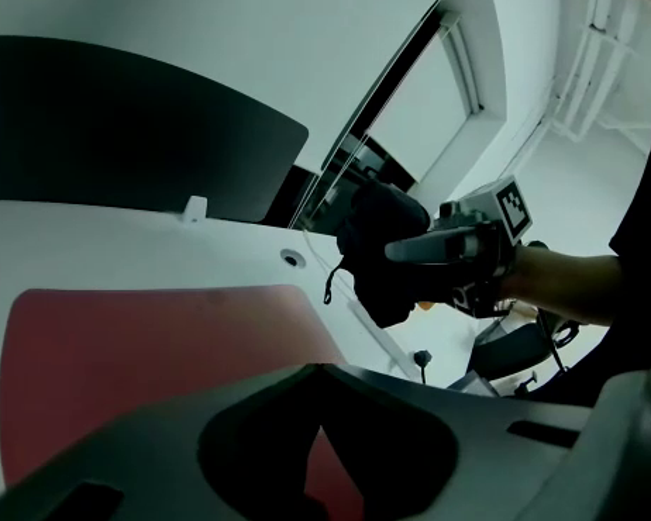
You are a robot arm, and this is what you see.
For point 176,330 versus point 434,202, the deeper object is point 434,202.
From where the picture was taken, point 320,459 is about 193 millimetres away.
From the viewpoint, point 261,183 is farther than point 161,190 by approximately 106 millimetres.
From the viewpoint of this photo, point 320,293 is 440 millimetres away.
The segment joining point 434,202 and point 320,293 has a length of 1105 millimetres.
